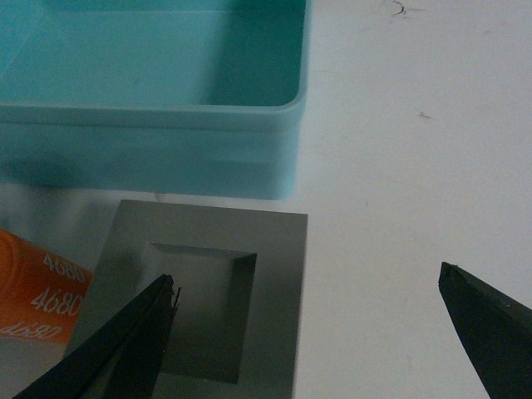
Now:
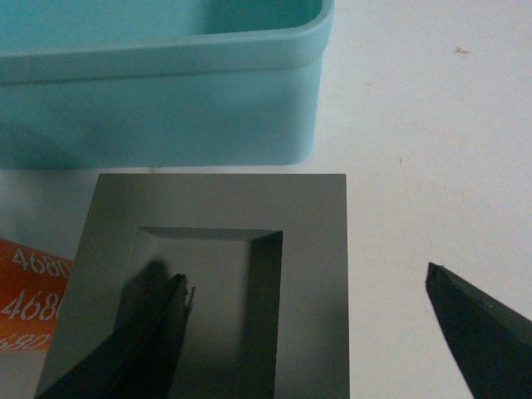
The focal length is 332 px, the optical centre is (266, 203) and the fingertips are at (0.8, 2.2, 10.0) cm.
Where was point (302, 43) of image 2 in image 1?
[282, 117]
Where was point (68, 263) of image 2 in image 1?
[82, 270]
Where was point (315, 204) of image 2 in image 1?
[281, 235]
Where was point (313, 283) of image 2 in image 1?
[276, 295]
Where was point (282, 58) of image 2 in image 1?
[267, 125]
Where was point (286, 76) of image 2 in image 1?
[270, 137]
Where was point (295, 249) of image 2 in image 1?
[265, 268]
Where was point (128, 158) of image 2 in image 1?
[136, 183]
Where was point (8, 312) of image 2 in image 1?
[36, 303]
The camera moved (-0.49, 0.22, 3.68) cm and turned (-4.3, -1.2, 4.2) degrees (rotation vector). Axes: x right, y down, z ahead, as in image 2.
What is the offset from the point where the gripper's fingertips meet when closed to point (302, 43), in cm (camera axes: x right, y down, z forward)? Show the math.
In image 1: (282, 117)
Lens distortion: small
Without the rotation = (282, 117) rotated by (4.3, 1.2, -4.2) degrees = (282, 89)
Disparity in y = 89 − 43 = 46 px
Pixels from centre = 89 − 203 = -114 px
Depth = (focal length × move down − pixels from centre × move ahead) / disparity = (332 × 0.22 − (-114) × 3.68) / 46 = (73.04 − (-419.52)) / 46 = 492.56 / 46 = 10.7 cm
Right of the camera = (x − centre x) × depth / focal length = (302 − 266) × 10.7 / 332 = 1.2 cm
Down from the camera = (y − centre y) × depth / focal length = (43 − 203) × 10.7 / 332 = -5.2 cm
Offset = (right, down, depth) − fingertips = (1.2, -5.2, 10.7) − (0.8, 2.2, 10.0) = (0.4, -7.4, 0.7) cm
Would the fingertips close on that exact spot? no
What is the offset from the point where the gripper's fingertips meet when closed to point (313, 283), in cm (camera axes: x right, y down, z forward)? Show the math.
In image 1: (276, 295)
Lens distortion: small
Without the rotation = (276, 295) rotated by (4.3, 1.2, -4.2) degrees = (288, 268)
Disparity in x = 288 − 313 = -25 px
Pixels from centre = 288 − 266 = 22 px
Depth = (focal length × move right − pixels from centre × move ahead) / disparity = (332 × (-0.49) − 22 × 3.68) / (-25) = (-162.68 − 80.96) / (-25) = -243.64 / (-25) = 9.7 cm
Right of the camera = (x − centre x) × depth / focal length = (313 − 266) × 9.7 / 332 = 1.4 cm
Down from the camera = (y − centre y) × depth / focal length = (283 − 203) × 9.7 / 332 = 2.3 cm
Offset = (right, down, depth) − fingertips = (1.4, 2.3, 9.7) − (0.8, 2.2, 10.0) = (0.6, 0.1, -0.3) cm
Would the fingertips close on that exact spot? yes
